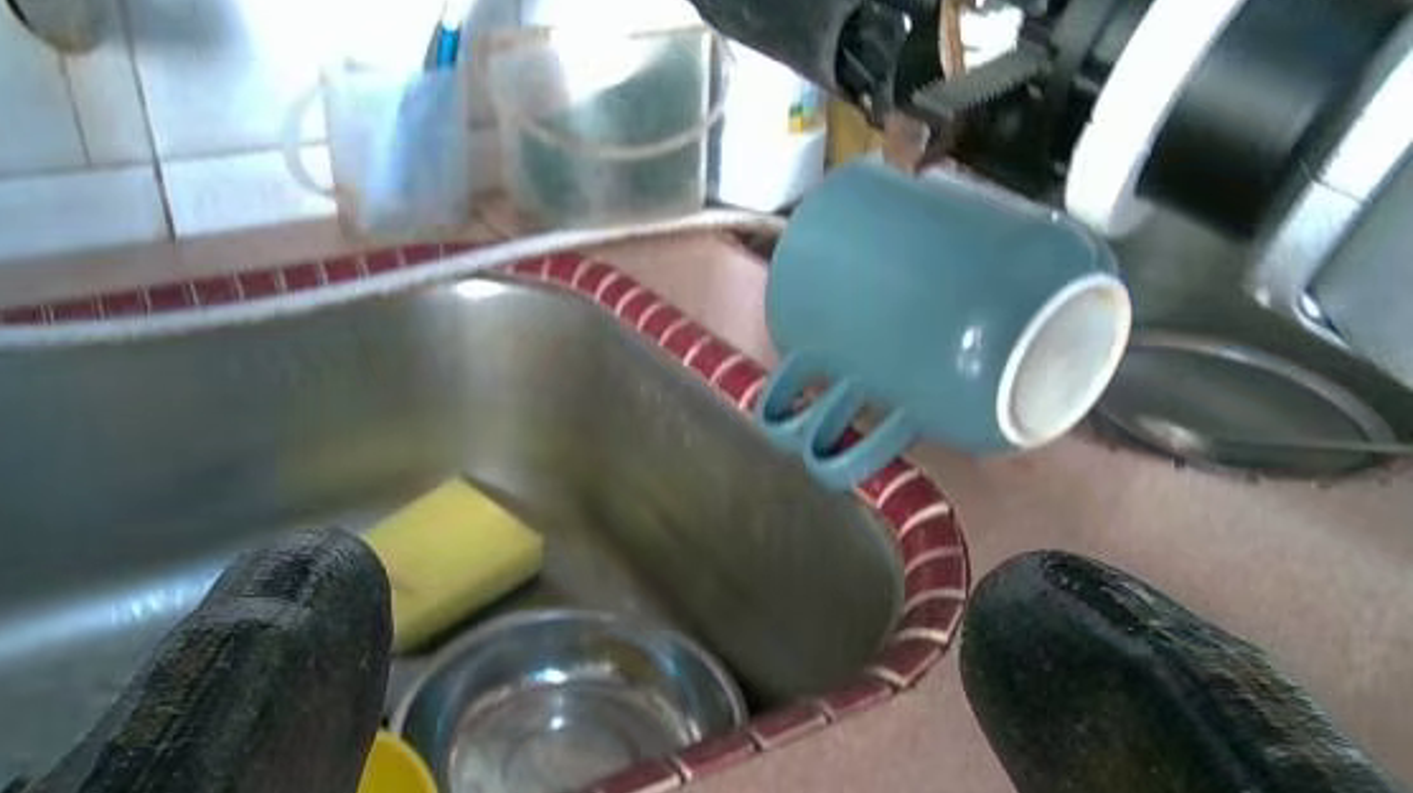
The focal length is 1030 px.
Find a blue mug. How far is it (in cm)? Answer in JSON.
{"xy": [905, 303], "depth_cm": 31.2}
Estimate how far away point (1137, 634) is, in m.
0.080
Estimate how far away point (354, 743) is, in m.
0.093
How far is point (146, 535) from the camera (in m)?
0.477
